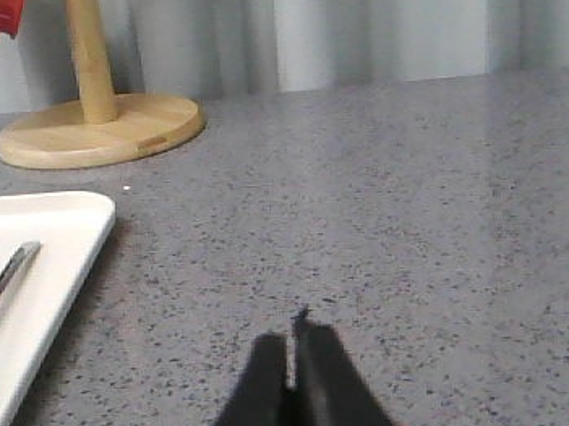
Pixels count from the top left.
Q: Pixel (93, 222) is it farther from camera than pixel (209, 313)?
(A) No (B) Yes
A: B
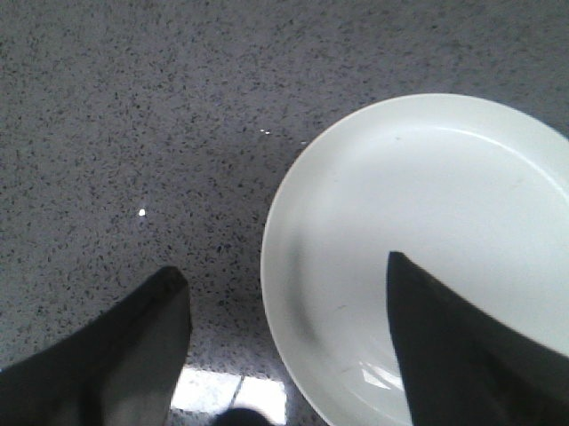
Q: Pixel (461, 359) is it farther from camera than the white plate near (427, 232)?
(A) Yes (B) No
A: B
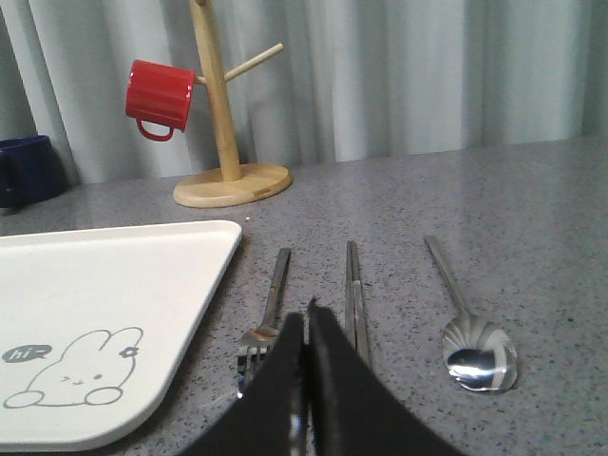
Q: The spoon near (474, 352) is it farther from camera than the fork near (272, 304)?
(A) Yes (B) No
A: B
